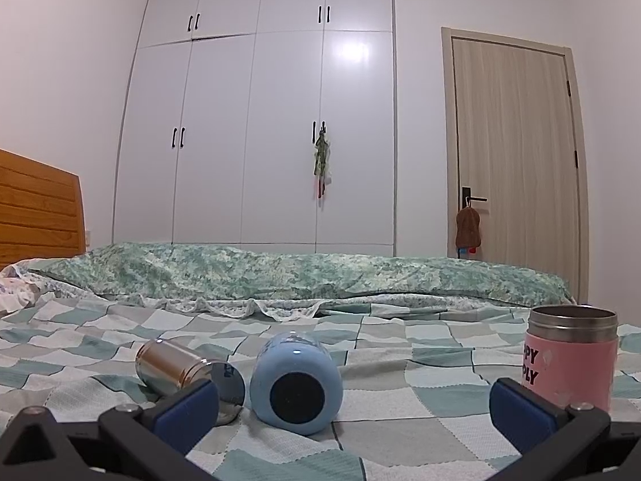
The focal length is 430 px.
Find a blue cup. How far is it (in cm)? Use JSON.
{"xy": [296, 383], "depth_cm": 35.0}
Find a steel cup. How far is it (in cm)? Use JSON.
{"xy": [181, 367], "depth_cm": 36.8}
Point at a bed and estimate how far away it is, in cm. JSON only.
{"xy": [415, 427], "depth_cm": 37.4}
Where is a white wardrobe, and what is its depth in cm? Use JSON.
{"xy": [267, 113], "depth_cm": 237.4}
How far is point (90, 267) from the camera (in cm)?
125.2
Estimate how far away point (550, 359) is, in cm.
30.8
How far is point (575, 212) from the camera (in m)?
2.409
